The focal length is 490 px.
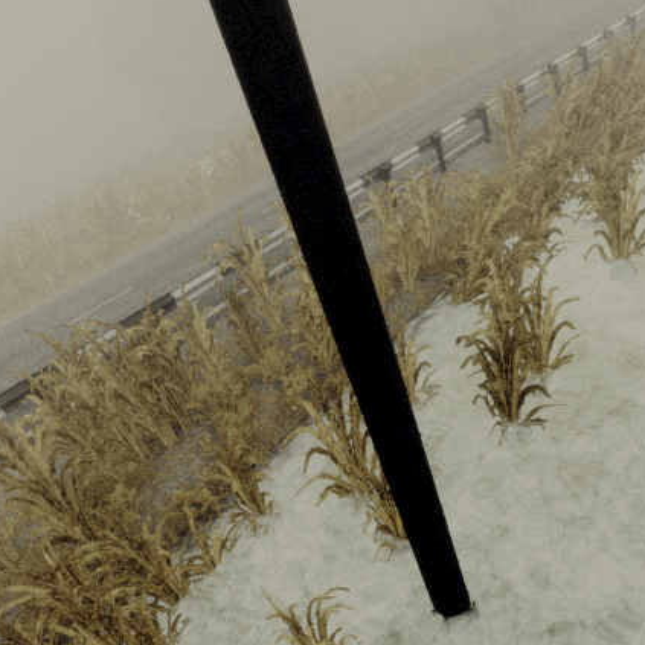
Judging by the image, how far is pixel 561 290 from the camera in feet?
25.2

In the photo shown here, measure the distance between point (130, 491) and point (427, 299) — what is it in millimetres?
4916

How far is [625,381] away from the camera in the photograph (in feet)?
18.3

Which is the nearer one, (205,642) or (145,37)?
(205,642)

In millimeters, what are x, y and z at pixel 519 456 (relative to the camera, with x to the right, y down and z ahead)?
(2115, 1450, 5127)

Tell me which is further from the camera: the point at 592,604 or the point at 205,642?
the point at 205,642

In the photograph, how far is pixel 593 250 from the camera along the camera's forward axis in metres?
8.35

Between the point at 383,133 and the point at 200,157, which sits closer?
the point at 383,133

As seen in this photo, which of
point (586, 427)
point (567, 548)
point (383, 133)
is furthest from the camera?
point (383, 133)

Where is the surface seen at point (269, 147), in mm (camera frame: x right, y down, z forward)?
(-205, -676, 1931)

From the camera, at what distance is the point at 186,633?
4.54 metres

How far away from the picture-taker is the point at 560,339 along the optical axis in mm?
6642

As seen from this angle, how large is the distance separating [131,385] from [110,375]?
0.25 m

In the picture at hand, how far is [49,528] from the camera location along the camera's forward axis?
4199 mm

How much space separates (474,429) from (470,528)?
136cm

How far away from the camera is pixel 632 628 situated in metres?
3.47

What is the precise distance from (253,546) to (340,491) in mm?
1184

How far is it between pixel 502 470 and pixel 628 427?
1.40 meters

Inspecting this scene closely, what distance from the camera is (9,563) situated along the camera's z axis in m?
5.23

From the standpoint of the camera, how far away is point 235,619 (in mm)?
4525

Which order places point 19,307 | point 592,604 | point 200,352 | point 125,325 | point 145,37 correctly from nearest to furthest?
point 592,604, point 200,352, point 125,325, point 19,307, point 145,37

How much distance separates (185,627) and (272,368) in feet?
10.2
